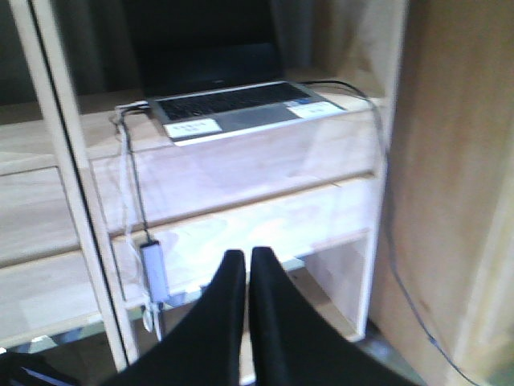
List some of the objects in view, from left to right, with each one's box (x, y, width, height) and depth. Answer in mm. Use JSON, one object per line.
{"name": "wooden cabinet", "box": [33, 0, 373, 368], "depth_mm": 807}
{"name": "black laptop", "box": [123, 0, 221, 146], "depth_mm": 814}
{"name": "white cable", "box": [152, 303, 11, 39], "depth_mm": 741}
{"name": "black cable", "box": [303, 80, 177, 306], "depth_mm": 1046}
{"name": "wooden cabinet", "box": [370, 1, 144, 385], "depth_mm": 841}

